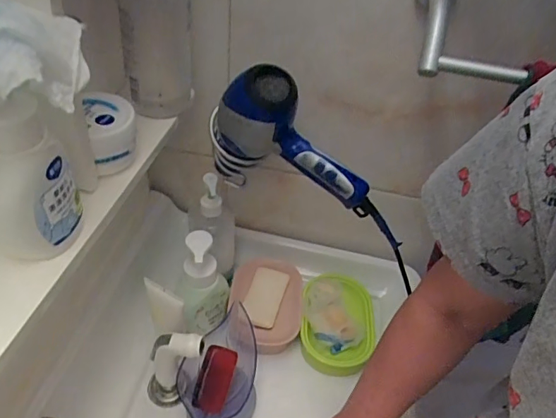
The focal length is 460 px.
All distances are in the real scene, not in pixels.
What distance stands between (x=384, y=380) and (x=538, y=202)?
0.28 metres

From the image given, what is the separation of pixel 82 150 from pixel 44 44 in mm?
141

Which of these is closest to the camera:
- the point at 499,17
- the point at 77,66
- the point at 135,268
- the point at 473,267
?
the point at 77,66

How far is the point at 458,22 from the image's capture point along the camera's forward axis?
0.51 m

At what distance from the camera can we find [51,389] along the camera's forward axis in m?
0.55

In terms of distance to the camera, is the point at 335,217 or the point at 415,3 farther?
the point at 335,217

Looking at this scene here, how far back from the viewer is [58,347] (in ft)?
1.88

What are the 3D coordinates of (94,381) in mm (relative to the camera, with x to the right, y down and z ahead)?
(-237, 222, 594)

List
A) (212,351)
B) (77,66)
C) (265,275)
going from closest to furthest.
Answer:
(77,66), (212,351), (265,275)

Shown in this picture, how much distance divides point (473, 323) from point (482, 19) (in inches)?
12.94

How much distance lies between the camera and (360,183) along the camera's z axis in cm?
53.4

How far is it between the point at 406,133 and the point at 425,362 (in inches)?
12.02

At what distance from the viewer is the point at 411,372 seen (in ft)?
1.56

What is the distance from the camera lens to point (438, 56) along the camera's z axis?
1.396 ft

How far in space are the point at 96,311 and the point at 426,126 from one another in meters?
0.51

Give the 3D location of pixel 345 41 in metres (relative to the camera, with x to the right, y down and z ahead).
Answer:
(0.078, -0.193, 0.531)

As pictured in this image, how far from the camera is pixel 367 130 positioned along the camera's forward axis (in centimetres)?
62.0

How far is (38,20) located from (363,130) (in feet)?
1.36

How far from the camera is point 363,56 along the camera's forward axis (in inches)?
21.63

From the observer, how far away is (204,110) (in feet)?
2.22

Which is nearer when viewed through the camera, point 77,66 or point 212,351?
point 77,66

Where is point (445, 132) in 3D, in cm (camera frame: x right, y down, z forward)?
(22.9, -10.5, 63.2)
